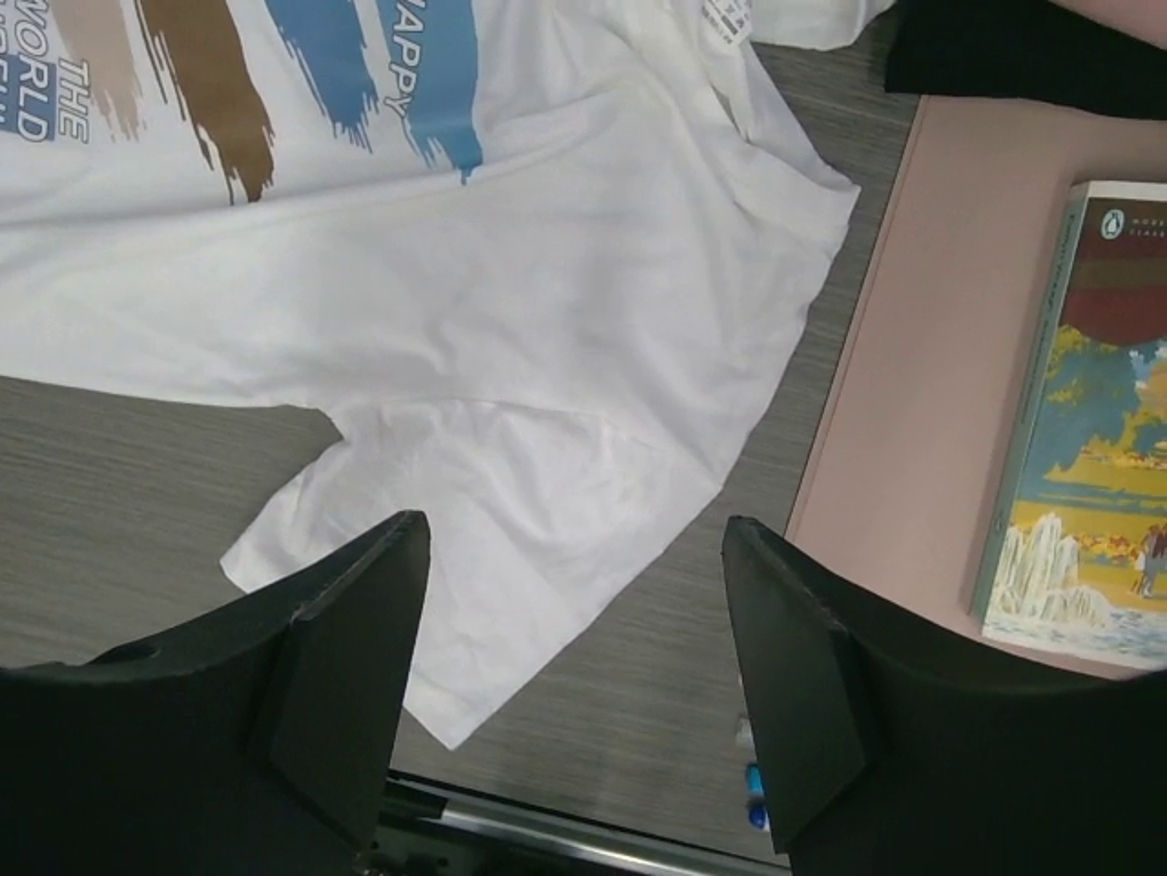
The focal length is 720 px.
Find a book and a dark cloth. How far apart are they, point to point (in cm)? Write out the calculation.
Book: pixel (1071, 583), depth ≈ 30.5 cm
Dark cloth: pixel (1034, 50), depth ≈ 25.4 cm
Gap in the image plane ≈ 20.8 cm
Depth gap = 30.5 - 25.4 = 5.1 cm
Total distance = √(gap in the image plane² + depth gap²) = √(20.8² + 5.1²) = 21.4 cm
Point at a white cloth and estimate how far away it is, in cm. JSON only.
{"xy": [540, 327], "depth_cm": 32.0}
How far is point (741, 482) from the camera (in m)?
0.338
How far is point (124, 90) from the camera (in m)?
0.301
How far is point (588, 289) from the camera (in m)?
0.314
